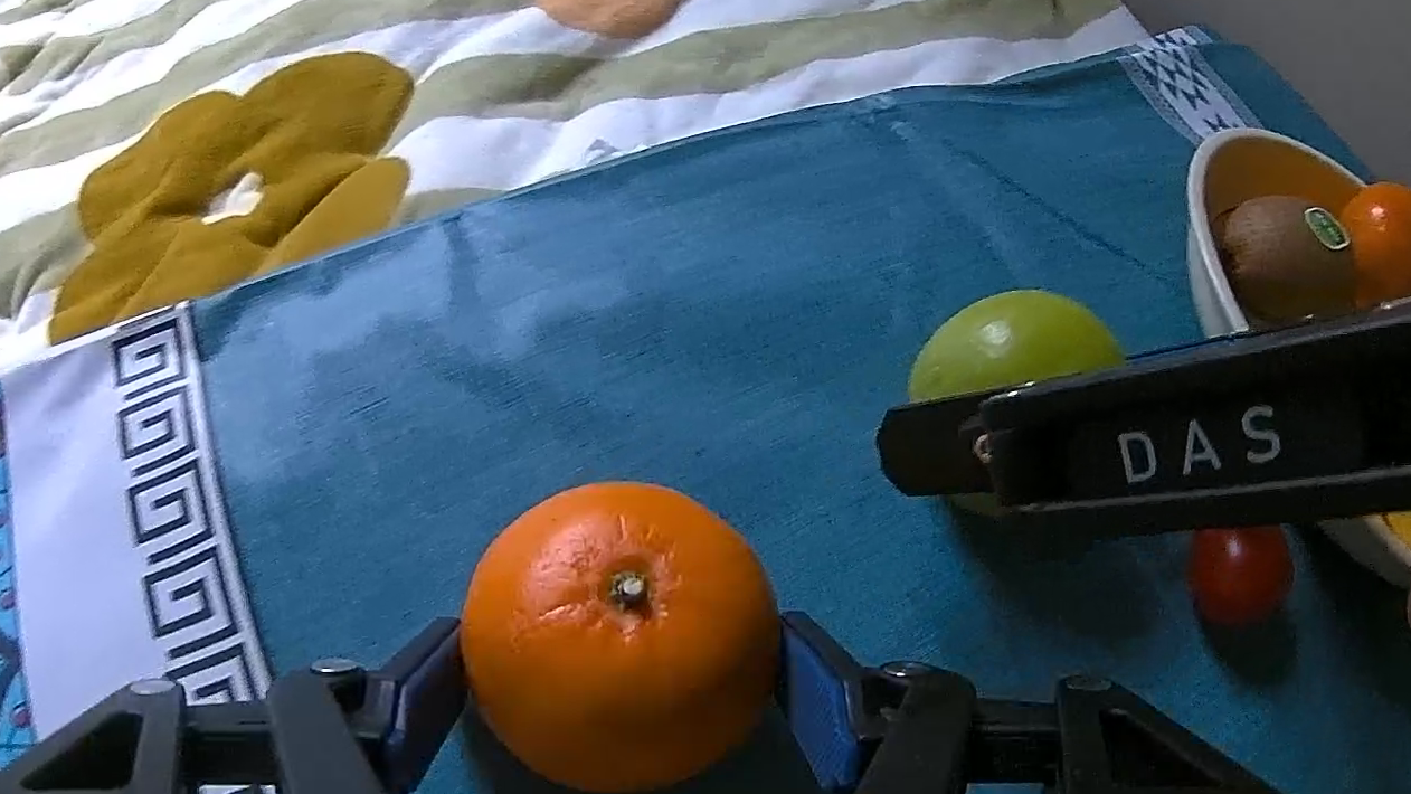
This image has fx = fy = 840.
### Numbering them 1 and 2 from the right in this photo, which gets number 1, the small red tomato at (x=1241, y=570) or the green apple at (x=1012, y=339)? Answer in JSON.
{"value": "the small red tomato"}

### If this picture were rotated 90 degrees clockwise, which of the small red tomato at (x=1241, y=570) or the green apple at (x=1012, y=339) would be further left? Answer in JSON.
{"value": "the small red tomato"}

### If the photo were rotated 180 degrees, which side of the orange at (x=621, y=621) would the small red tomato at (x=1241, y=570) be on, right or left? Answer in JSON.
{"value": "left"}

### Pulling a blind down over this picture from the top, which disappears first: the small red tomato at (x=1241, y=570) or the green apple at (x=1012, y=339)? Answer in JSON.
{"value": "the green apple"}

### To hold on to the green apple at (x=1012, y=339) for as long as possible while panning, which way should the camera go, right or left? Answer in JSON.
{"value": "right"}

